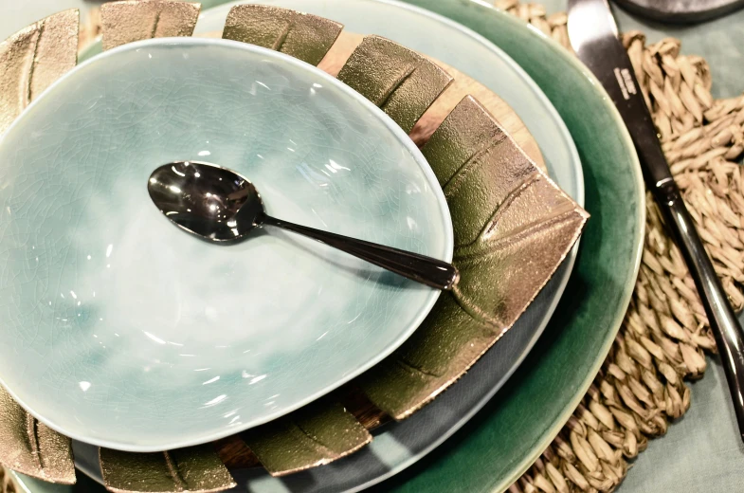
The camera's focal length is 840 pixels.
What's the range from the camera to the spoon handle near (380, 255)? Round it.
roughly 34 cm

What's the range from the camera to point (241, 311)? Round it.
roughly 39 cm

What's the range from the camera to the silver spoon? Round it.
roughly 40 cm

What's the range from the camera to point (723, 330)? Round it.
roughly 39 cm

What's the range from the camera to point (371, 143)? Round it.
roughly 36 cm

What's the range from the camera to point (115, 271)? Round it.
roughly 40 cm

